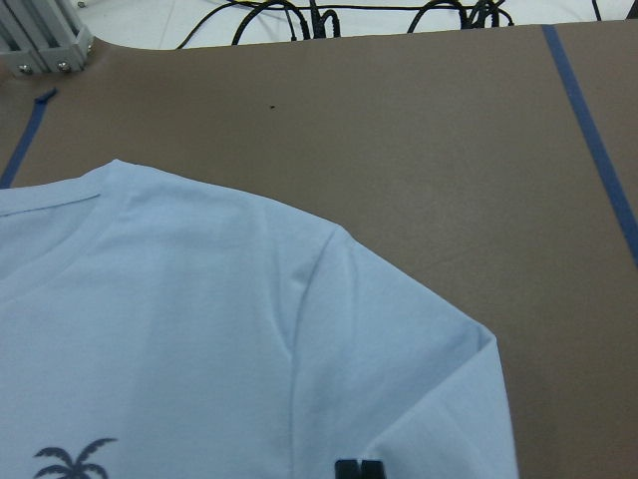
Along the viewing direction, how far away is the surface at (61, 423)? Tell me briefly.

229 mm or so.

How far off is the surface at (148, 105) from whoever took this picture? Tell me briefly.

Depth: 356 mm.

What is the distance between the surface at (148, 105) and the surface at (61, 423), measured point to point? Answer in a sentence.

The distance is about 233 mm.

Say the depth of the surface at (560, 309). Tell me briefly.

241 mm, roughly.

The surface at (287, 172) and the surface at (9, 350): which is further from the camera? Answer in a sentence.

That's the surface at (287, 172).

